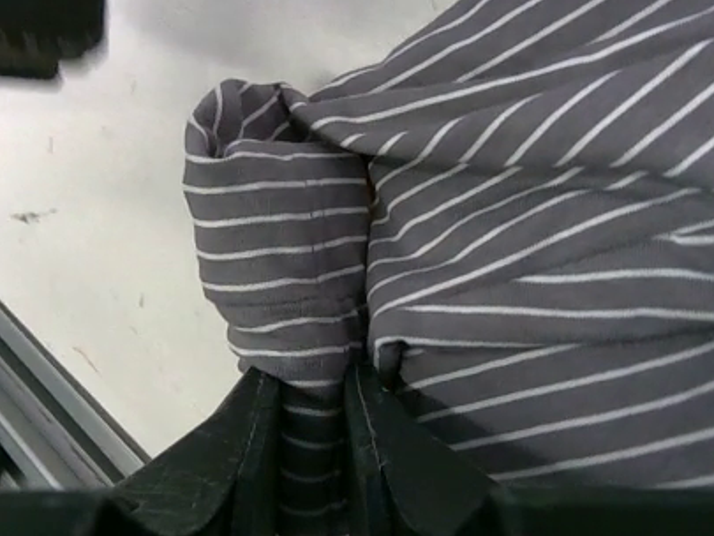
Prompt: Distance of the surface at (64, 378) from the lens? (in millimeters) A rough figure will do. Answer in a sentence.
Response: The photo places the surface at (64, 378) at a depth of 237mm.

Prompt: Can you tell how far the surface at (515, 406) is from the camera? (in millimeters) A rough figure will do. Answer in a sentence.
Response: As far as I can tell, the surface at (515, 406) is 124mm from the camera.

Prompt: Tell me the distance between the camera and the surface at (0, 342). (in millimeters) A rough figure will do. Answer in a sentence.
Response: The surface at (0, 342) lies at roughly 267mm from the camera.

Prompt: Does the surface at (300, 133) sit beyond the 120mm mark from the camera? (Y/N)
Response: Y.

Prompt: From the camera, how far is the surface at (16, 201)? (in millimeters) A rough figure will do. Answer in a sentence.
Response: The surface at (16, 201) is at a depth of 250mm.

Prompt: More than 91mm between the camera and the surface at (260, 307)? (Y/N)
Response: Y.

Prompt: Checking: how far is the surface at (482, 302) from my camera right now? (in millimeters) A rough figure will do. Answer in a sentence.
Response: Seen from the camera, the surface at (482, 302) lies at a depth of 125mm.

